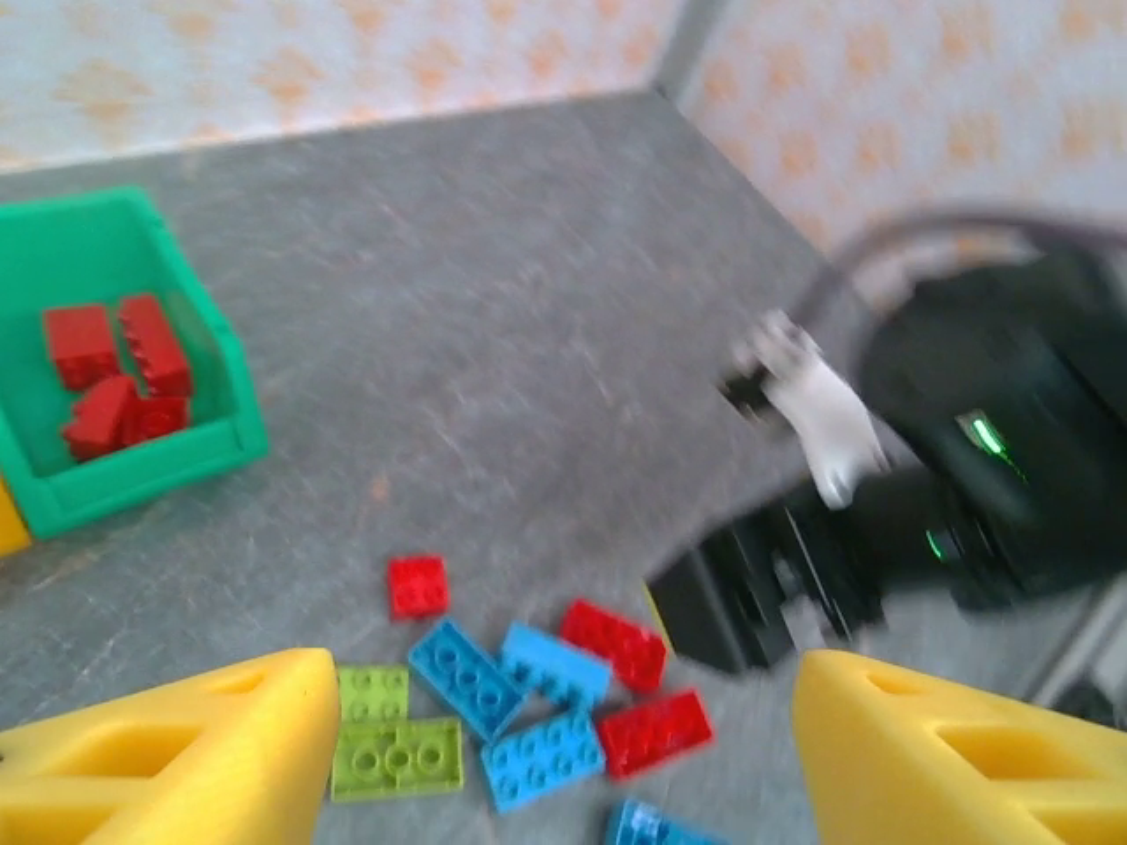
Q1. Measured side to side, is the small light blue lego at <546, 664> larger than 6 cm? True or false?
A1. false

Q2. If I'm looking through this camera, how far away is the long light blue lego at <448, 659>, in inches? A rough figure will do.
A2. 15 in

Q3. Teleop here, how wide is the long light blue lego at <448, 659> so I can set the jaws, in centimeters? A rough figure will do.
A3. 3 cm

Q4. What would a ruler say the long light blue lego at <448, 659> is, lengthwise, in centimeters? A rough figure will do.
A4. 6 cm

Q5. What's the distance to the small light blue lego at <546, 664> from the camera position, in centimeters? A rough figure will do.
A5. 39 cm

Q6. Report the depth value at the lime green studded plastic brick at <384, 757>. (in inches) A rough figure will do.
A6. 14 in

